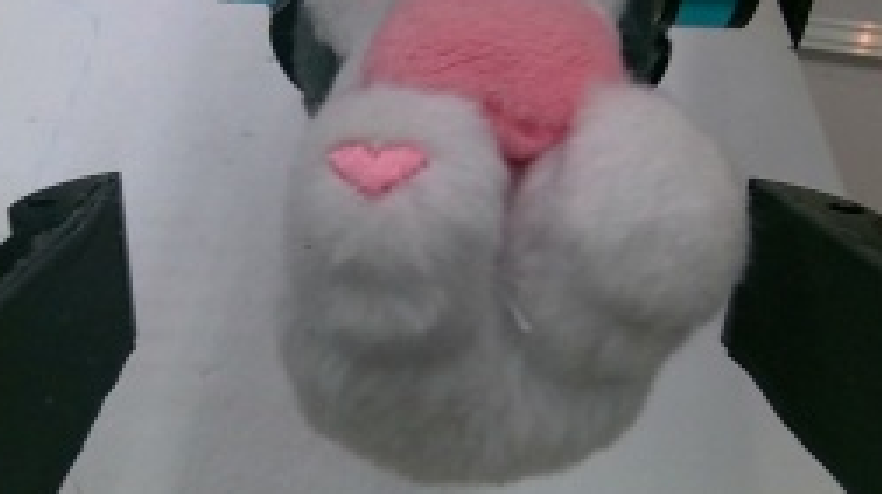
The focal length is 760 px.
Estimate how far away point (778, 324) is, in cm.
8.0
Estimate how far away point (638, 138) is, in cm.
7.1
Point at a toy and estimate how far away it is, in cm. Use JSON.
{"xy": [516, 201], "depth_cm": 7.3}
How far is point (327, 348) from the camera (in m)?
0.072
